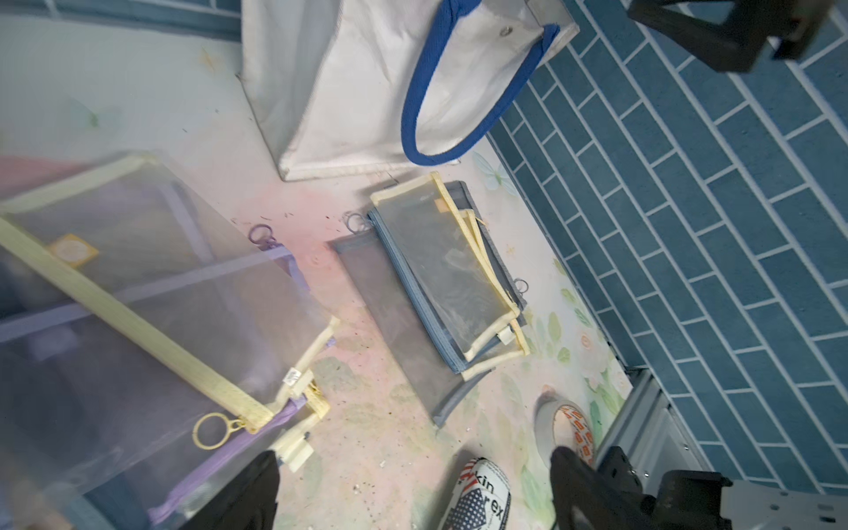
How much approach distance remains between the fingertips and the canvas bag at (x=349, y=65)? roughly 10.2 inches
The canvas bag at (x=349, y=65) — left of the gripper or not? yep
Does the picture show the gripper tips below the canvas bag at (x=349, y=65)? yep
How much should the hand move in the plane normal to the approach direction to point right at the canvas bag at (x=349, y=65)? left: 2.3 inches, up: 5.2 inches
